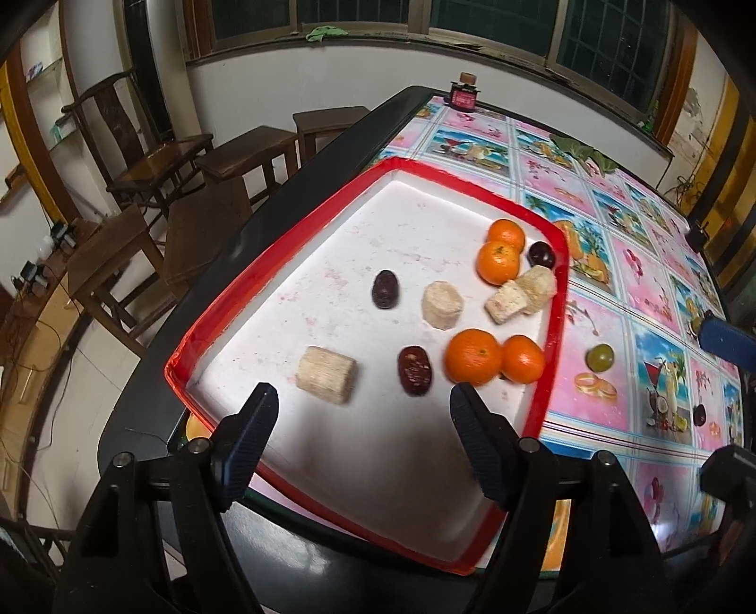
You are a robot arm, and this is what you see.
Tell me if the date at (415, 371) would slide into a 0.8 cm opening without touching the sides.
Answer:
No.
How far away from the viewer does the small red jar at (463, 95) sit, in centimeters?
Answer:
It's about 46.0 cm away.
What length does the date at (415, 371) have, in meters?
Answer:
Approximately 0.030 m.
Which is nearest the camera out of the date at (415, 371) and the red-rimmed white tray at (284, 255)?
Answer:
The closer one is the date.
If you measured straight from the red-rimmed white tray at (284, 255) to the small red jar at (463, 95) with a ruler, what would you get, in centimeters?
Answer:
Straight line: 55.0 cm.
